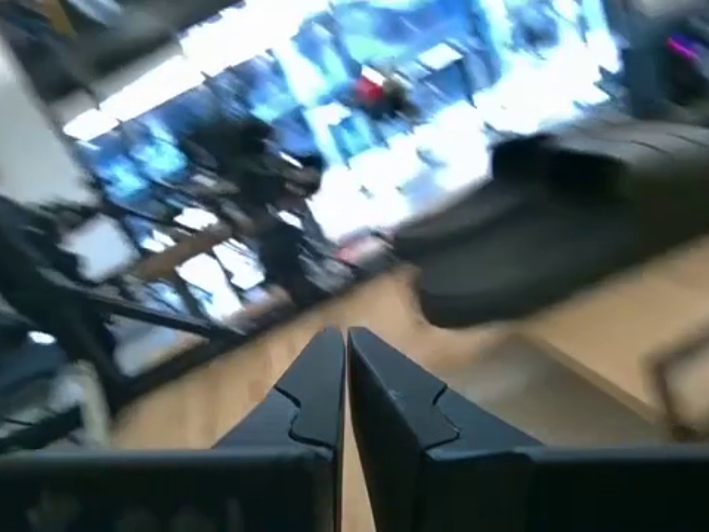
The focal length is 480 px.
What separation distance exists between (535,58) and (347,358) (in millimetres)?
4430

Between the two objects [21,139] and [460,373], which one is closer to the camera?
[460,373]

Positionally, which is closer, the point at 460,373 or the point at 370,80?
the point at 460,373

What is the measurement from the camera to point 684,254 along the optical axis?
29.8 cm

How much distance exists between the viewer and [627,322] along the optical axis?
27.1 centimetres

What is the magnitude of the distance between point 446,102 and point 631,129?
3620 millimetres

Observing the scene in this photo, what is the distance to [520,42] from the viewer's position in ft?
12.686

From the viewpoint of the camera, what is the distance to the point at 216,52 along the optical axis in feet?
10.207

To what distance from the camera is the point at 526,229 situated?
354mm

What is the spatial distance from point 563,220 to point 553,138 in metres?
0.087

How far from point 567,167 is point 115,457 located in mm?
389

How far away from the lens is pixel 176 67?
2969mm

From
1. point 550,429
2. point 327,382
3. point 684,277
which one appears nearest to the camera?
point 327,382

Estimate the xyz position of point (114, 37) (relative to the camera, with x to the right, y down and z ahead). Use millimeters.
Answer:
(-1460, -1390, 2779)

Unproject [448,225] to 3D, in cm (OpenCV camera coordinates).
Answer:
(7.7, -3.4, 40.9)

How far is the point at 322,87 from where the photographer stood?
3.443 m

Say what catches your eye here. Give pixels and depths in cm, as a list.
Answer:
- black slide (607,186): 33.2 cm

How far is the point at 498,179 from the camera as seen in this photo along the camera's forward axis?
450mm
